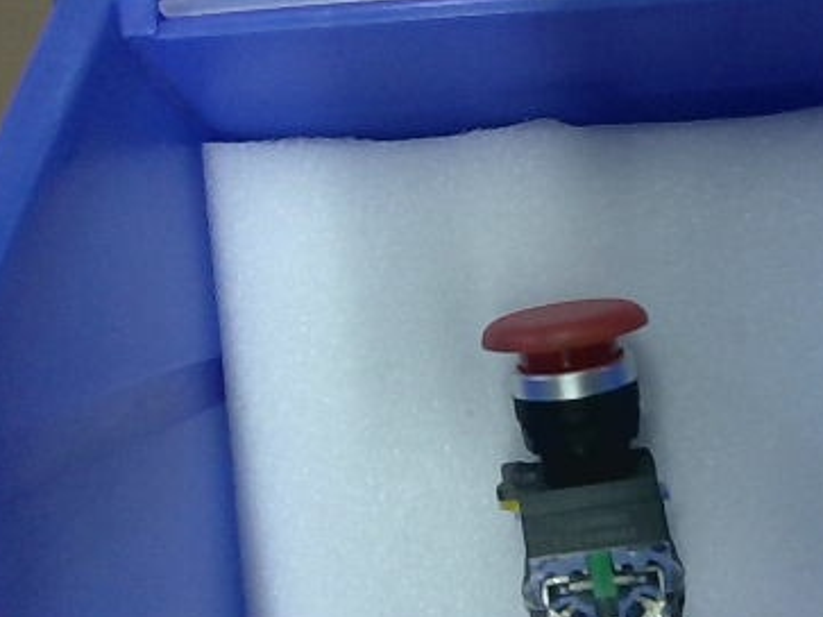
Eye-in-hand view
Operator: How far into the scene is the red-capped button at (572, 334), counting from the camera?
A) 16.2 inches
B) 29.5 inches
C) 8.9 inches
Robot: C
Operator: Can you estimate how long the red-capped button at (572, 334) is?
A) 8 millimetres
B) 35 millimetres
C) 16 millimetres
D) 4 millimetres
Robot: B
